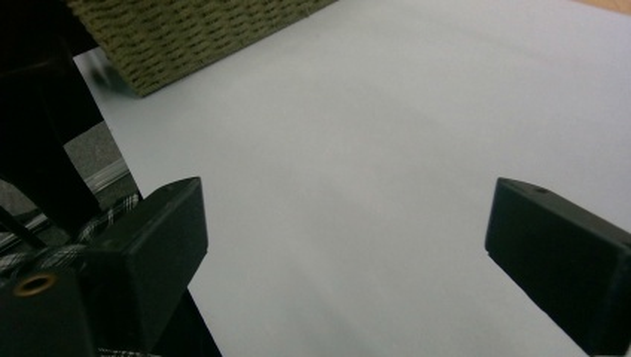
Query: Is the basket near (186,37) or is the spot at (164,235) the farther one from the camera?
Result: The basket near (186,37).
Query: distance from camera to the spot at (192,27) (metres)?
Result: Around 0.36 metres.
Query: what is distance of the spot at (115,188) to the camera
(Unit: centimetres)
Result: Around 113 centimetres.
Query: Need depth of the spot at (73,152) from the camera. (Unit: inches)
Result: Around 50 inches.
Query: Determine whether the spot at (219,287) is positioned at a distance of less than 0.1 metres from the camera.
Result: No.
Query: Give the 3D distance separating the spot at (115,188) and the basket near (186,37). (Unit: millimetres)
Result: Around 966 millimetres.
